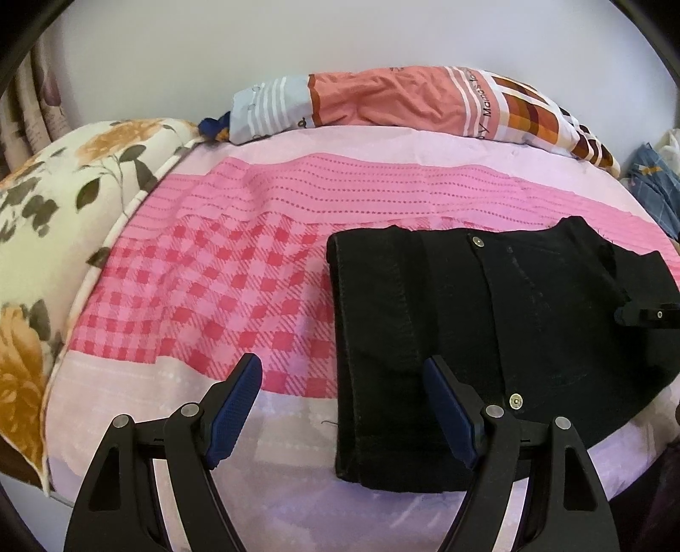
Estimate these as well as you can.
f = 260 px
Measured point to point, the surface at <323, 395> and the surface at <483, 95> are 0.56 m apart.
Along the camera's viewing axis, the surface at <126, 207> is 0.25 m out.
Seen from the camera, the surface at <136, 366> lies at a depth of 0.16 m.
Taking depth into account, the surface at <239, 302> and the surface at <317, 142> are 0.29 m apart.
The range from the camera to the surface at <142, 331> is 0.18 m.
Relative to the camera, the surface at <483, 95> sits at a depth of 0.34 m.
